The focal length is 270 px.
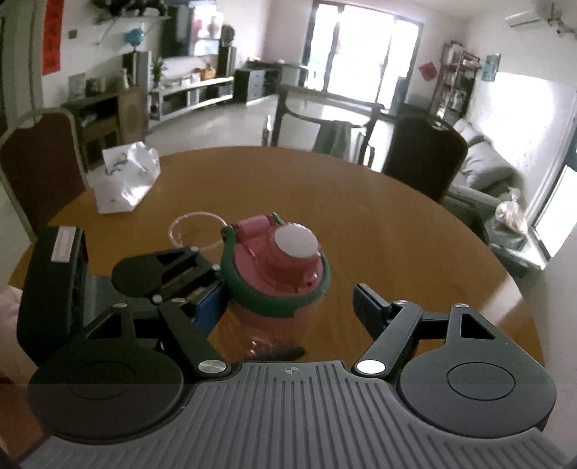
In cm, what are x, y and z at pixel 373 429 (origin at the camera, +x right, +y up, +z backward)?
(1.6, -3.9, -4.2)

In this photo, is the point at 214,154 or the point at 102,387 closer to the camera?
the point at 102,387

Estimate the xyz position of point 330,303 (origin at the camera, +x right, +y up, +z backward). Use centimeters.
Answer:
(5.1, -9.5, -36.4)

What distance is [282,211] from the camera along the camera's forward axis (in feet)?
1.69

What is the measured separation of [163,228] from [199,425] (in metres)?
0.43

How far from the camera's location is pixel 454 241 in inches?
21.70

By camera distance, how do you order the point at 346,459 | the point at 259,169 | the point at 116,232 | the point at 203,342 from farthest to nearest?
the point at 259,169, the point at 116,232, the point at 203,342, the point at 346,459

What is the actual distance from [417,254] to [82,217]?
0.65 m

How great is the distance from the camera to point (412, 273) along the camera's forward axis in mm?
443

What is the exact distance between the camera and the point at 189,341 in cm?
6.9

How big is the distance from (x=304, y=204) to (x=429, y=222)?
1.027 ft

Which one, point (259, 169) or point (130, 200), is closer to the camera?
point (130, 200)

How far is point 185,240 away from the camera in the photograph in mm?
404

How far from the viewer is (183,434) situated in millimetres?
39

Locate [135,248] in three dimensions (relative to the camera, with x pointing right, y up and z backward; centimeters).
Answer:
(-24.6, -1.9, -36.9)

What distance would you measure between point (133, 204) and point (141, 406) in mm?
476

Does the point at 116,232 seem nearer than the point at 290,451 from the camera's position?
No

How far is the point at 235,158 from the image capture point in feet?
2.23

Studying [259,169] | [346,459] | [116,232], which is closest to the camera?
[346,459]

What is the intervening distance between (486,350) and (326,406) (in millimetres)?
48

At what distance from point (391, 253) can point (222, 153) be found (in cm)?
50.5

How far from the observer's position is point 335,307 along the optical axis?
361mm

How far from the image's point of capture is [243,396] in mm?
50
